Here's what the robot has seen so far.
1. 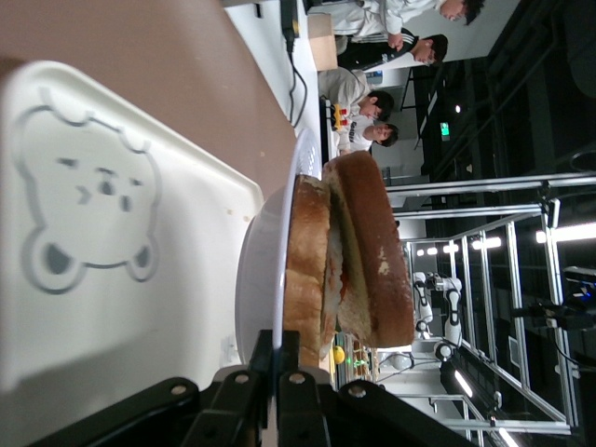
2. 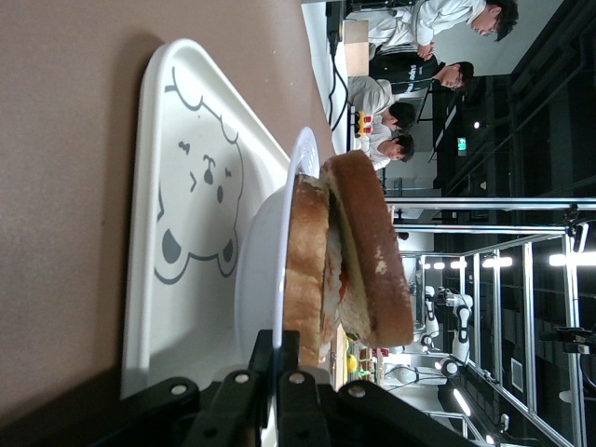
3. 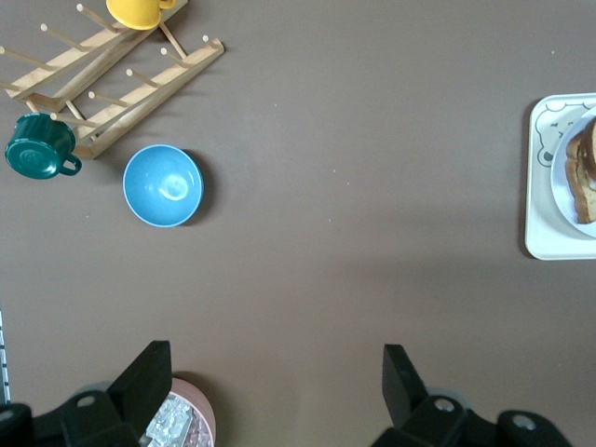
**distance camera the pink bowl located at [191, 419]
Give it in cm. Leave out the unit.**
65.1

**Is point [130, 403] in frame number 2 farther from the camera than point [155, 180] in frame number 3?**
nope

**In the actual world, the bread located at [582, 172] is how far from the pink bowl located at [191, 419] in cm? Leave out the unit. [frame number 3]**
76.7

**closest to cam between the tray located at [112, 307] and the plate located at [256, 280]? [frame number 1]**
plate

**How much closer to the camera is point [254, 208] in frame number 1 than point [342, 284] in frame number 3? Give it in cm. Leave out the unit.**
13.8

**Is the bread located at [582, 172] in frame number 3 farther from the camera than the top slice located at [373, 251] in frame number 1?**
yep

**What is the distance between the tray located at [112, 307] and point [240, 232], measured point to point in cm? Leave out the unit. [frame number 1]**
23.9

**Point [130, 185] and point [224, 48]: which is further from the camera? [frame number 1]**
point [224, 48]

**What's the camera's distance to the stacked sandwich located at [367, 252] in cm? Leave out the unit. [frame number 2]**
17.3

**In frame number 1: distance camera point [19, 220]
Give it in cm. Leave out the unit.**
15.9

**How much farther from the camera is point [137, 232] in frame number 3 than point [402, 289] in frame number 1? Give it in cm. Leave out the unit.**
49.3

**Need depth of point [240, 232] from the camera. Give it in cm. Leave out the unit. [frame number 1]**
44.7

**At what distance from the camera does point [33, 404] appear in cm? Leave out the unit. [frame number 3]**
72.2

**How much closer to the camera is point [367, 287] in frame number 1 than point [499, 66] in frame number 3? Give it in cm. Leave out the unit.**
41.1

